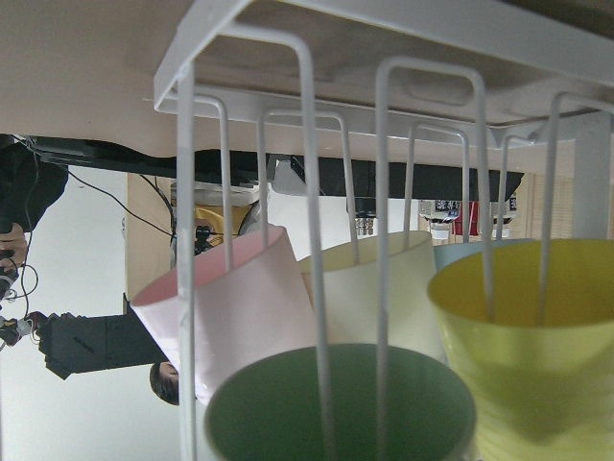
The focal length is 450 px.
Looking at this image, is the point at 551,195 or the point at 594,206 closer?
the point at 551,195

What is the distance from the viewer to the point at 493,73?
18.0 cm

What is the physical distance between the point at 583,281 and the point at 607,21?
93mm

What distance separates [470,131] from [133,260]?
0.887m

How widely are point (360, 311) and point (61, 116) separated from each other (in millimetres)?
243

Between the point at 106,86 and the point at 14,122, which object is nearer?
the point at 106,86

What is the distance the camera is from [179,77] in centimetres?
14.7

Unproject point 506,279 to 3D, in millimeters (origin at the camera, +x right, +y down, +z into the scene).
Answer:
(81, 19, 182)

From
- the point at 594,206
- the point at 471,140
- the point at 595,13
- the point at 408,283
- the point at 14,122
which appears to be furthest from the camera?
the point at 14,122

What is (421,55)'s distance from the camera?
163 mm

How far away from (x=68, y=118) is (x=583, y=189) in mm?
331

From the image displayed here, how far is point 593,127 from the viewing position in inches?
9.55

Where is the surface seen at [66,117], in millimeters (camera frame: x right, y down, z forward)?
(-165, -79, 306)

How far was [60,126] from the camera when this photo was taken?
343 millimetres

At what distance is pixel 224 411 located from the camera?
144 millimetres

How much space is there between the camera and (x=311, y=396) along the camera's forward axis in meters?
0.167

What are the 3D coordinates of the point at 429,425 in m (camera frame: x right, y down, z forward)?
(0.041, 0.064, 0.148)

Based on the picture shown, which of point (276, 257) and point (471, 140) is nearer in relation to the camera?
point (276, 257)

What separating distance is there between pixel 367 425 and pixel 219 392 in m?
0.059

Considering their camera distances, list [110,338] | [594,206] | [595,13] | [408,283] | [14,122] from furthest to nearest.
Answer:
[110,338] > [14,122] > [594,206] > [408,283] > [595,13]

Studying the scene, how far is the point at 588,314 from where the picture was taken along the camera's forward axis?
0.170m

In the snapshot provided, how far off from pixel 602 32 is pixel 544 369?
4.18 inches

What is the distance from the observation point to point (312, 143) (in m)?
0.131
